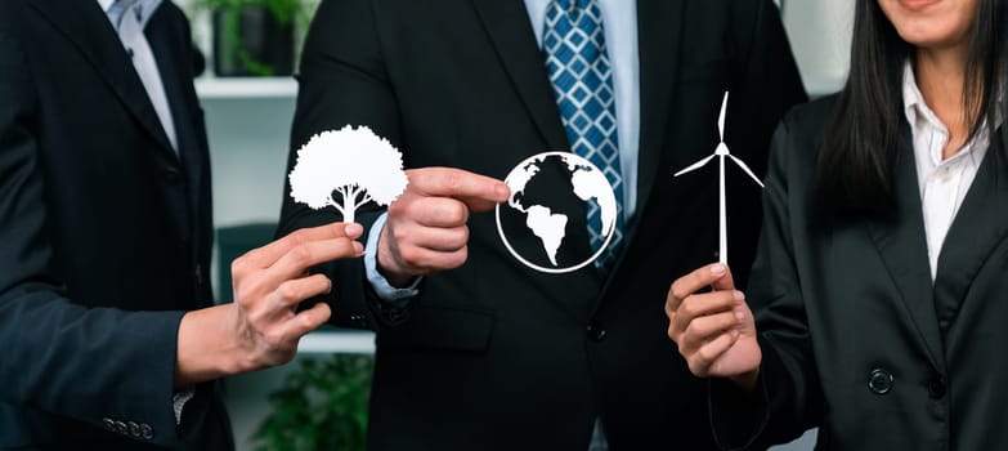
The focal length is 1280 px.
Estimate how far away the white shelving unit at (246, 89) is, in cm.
299.8
